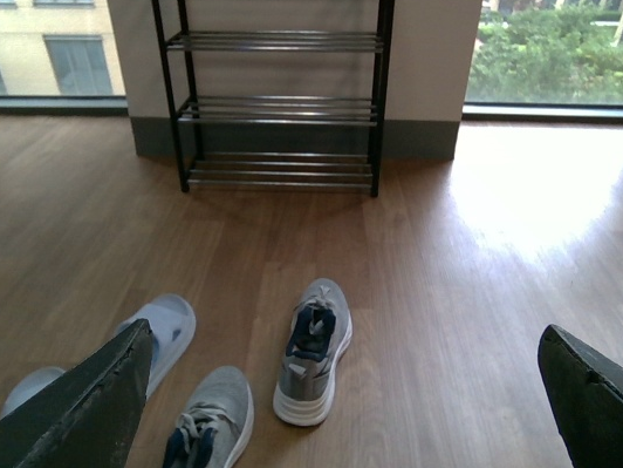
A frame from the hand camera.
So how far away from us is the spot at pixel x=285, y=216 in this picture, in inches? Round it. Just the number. 43
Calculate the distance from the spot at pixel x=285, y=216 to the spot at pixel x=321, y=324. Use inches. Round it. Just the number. 18
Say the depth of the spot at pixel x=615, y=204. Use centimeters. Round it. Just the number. 114
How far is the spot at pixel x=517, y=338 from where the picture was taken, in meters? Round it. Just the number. 0.77
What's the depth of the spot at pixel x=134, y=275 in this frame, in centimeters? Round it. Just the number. 90
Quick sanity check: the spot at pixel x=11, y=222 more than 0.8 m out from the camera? yes
